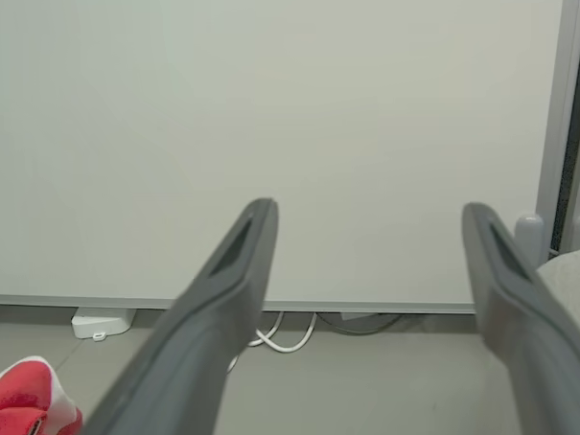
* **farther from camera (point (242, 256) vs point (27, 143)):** point (27, 143)
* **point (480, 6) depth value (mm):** 518
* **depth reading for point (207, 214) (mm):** 742
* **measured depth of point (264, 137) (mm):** 661
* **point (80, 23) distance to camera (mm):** 640
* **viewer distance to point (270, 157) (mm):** 673
